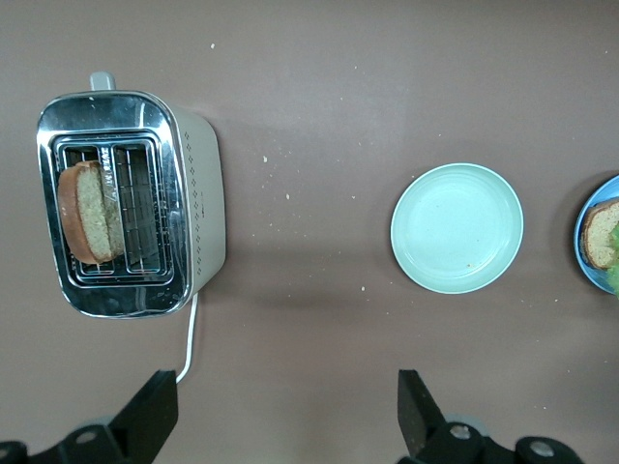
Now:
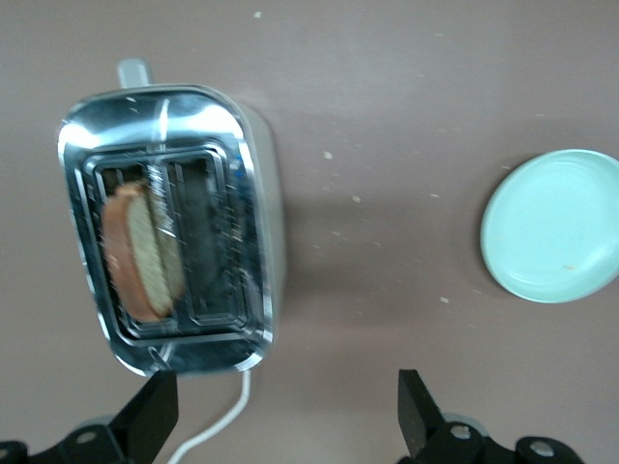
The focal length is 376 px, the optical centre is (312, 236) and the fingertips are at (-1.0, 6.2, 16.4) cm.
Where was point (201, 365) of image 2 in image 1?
[131, 308]
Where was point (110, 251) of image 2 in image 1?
[62, 204]
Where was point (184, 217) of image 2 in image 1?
[130, 191]
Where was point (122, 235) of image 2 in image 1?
[72, 193]
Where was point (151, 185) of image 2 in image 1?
[102, 162]
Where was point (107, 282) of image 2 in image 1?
[62, 234]
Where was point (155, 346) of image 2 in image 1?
[96, 289]
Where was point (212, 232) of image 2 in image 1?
[149, 204]
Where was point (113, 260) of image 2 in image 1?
[63, 210]
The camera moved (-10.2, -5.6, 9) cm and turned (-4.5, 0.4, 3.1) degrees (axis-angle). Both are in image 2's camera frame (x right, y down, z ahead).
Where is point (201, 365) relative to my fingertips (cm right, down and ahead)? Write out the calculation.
Same point in image 1: (131, 308)
Lens distortion: small
Without the rotation = (131, 308) rotated by (4.5, -0.4, -3.1) degrees = (133, 288)
Shift in y = 288 − 365 = -77 px
Pixels from centre = 288 − 236 = 52 px
Depth = (focal length × move down − pixels from centre × move ahead) / shift = (376 × (-5.6) − 52 × 9) / (-77) = (-2105.6 − 468) / (-77) = -2573.6 / (-77) = 33.4 cm
Right of the camera ≈ -10.0 cm
Down from the camera ≈ 11.6 cm
From the fingertips = (right, down, depth) − fingertips = (-10.0, 11.6, 33.4) − (-1.0, 6.2, 16.4) = (-9.0, 5.4, 17.0) cm
Between the fingers? no
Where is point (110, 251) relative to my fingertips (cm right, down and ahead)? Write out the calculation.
Same point in image 1: (62, 204)
Lens distortion: small
Without the rotation = (62, 204) rotated by (4.5, -0.4, -3.1) degrees = (54, 188)
Shift in y = 188 − 251 = -63 px
Pixels from centre = 188 − 236 = -48 px
Depth = (focal length × move down − pixels from centre × move ahead) / shift = (376 × (-5.6) − (-48) × 9) / (-63) = (-2105.6 − (-432)) / (-63) = -1673.6 / (-63) = 26.6 cm
Right of the camera ≈ -14.4 cm
Down from the camera ≈ 1.1 cm
From the fingertips = (right, down, depth) − fingertips = (-14.4, 1.1, 26.6) − (-1.0, 6.2, 16.4) = (-13.4, -5.1, 10.2) cm
Between the fingers? no
